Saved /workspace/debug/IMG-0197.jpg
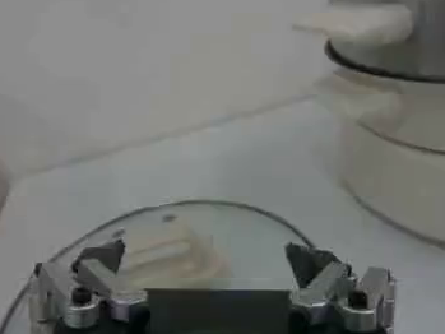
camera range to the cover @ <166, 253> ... 35.2 cm
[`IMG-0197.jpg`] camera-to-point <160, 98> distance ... 62.8 cm
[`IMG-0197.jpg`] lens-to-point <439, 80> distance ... 29.8 cm
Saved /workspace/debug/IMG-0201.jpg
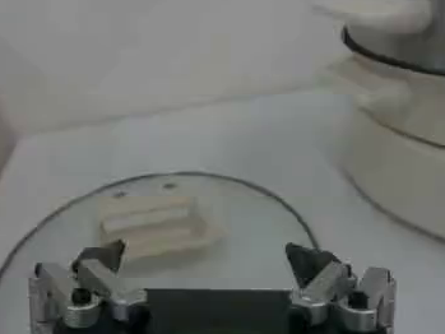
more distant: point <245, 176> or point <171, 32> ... Point <171, 32>
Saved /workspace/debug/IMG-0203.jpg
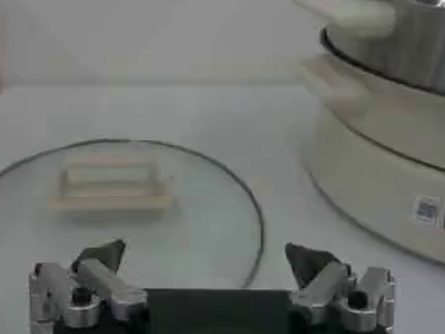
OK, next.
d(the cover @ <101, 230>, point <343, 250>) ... 21.8 cm
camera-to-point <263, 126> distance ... 57.0 cm
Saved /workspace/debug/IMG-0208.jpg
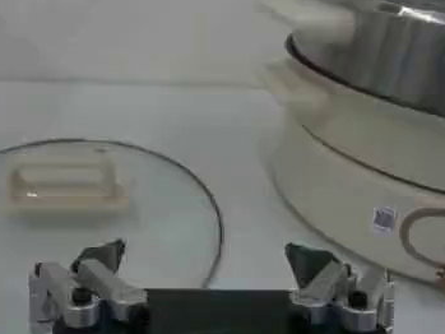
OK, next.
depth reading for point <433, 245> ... 34.2 cm
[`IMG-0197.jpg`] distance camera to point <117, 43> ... 57.7 cm
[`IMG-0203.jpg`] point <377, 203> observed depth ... 38.0 cm
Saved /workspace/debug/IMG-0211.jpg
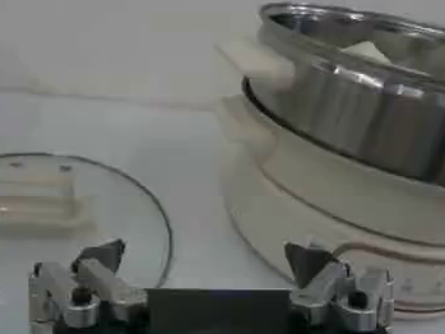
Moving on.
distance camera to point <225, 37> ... 65.6 cm
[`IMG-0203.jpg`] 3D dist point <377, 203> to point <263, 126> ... 22.3 cm
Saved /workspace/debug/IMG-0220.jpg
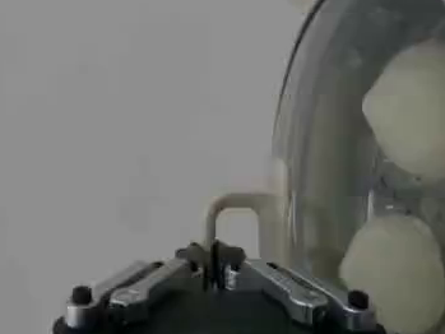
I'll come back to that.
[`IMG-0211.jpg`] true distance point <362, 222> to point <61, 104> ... 48.9 cm
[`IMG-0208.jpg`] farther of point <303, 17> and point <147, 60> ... Point <147, 60>
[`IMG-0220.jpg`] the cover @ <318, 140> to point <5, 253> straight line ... 37.3 cm
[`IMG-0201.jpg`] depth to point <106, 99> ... 63.6 cm
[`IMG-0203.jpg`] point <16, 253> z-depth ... 34.7 cm
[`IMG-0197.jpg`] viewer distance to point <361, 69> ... 34.4 cm
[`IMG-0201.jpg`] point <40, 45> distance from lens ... 57.7 cm
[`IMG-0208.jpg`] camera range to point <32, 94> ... 59.4 cm
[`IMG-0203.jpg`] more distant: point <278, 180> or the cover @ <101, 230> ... Point <278, 180>
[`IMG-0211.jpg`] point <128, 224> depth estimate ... 44.1 cm
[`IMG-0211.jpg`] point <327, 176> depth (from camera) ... 35.1 cm
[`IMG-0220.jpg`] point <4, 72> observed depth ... 50.7 cm
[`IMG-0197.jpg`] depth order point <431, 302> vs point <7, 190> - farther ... Point <7, 190>
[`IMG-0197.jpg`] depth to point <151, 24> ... 57.5 cm
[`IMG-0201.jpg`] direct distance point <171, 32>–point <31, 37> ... 20.1 cm
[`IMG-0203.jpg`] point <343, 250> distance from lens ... 38.5 cm
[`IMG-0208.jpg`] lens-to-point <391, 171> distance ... 33.4 cm
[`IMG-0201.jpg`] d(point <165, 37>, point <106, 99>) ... 13.3 cm
